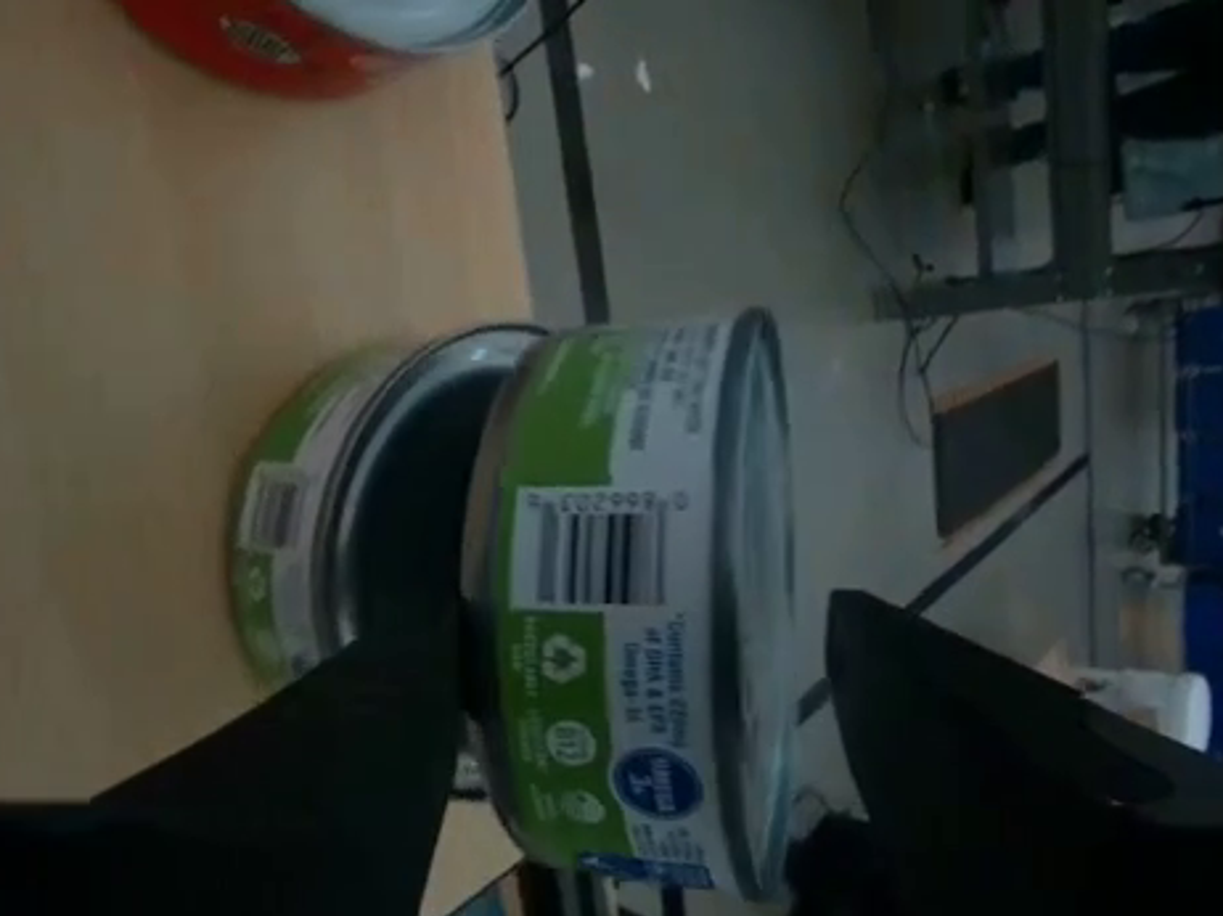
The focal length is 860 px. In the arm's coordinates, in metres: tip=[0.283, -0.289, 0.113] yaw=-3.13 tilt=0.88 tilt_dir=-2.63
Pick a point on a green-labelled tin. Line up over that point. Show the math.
Green-labelled tin: pixel (623, 596)
Where the gripper would land: (647, 626)
Gap right in the picture ~ -0.012 m
Gap up in the picture ~ 0.005 m
Picture right, in the arm's axes = (cos(yaw), sin(yaw)) = (cos(-3.13), sin(-3.13)) = (-1.000, -0.012)
Picture up, in the arm's axes = (-sin(yaw), cos(yaw)) = (0.012, -1.000)
Move = gap right * picture right + gap up * picture up = -0.012 * (-1.000, -0.012) + 0.005 * (0.012, -1.000) = (0.012, -0.005) m
New position = tip + move = (0.283, -0.289) + (0.012, -0.005) = (0.295, -0.294) m
Distance to move = sqrt(0.012**2 + (-0.005)**2) = 0.013 m
Lined up before the move (within 0.02 m)? 0.013 < 0.02, so yes
